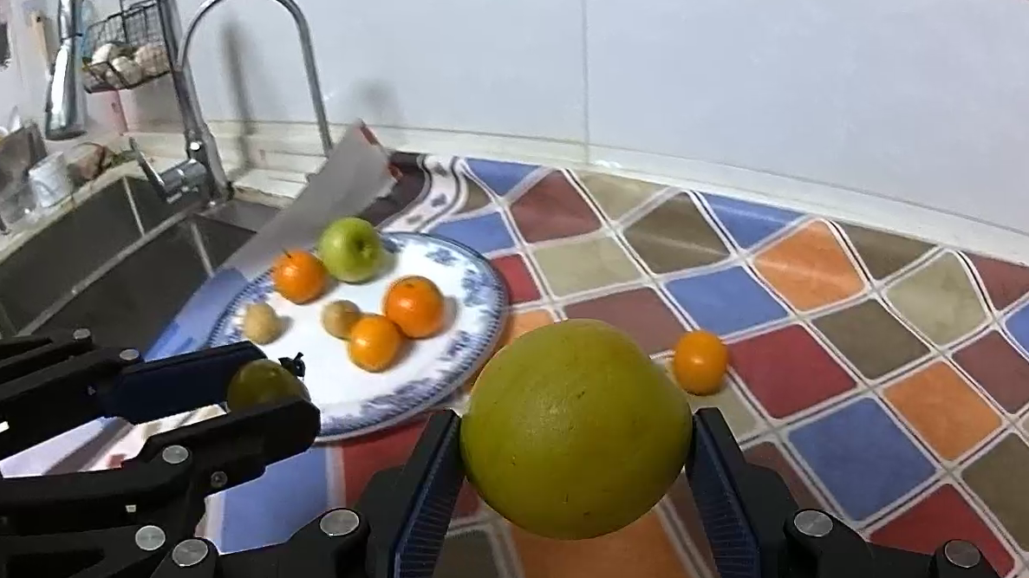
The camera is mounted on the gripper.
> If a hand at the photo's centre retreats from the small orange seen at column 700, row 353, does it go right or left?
left
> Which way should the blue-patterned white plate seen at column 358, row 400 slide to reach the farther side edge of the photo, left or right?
right
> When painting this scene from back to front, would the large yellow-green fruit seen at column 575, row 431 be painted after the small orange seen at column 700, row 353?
yes
